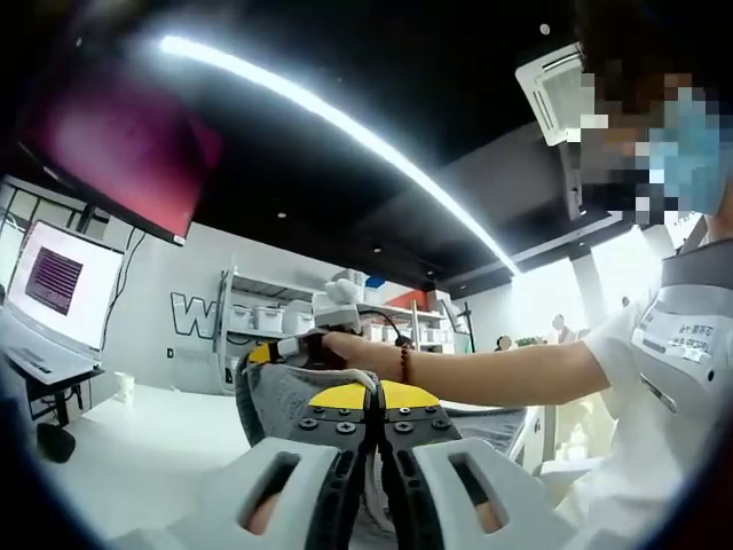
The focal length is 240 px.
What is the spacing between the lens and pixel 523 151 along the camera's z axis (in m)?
2.201

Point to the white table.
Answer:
(149, 441)

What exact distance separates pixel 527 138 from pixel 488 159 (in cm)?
58.9

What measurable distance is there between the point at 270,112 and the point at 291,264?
2.156 metres

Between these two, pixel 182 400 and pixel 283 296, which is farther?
pixel 283 296

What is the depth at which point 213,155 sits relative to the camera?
1.638 feet

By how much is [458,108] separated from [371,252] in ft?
8.504

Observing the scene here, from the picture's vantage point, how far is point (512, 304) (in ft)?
15.934

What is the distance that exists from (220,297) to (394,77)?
2.936 metres

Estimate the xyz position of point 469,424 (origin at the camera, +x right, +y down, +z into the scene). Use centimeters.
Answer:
(23.3, 35.5, 45.7)

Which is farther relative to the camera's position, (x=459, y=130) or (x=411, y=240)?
(x=411, y=240)

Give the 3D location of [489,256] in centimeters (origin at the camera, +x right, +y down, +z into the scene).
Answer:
(249.2, -38.0, 461.6)

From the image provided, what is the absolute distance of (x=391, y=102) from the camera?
5.802 ft

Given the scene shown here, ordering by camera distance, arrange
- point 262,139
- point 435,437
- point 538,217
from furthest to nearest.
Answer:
point 538,217 → point 262,139 → point 435,437

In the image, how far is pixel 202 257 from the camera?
2.435 metres

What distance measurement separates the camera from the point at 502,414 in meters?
0.473

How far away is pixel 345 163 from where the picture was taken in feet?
7.966

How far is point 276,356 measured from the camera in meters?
0.310

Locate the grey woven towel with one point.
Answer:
(281, 401)
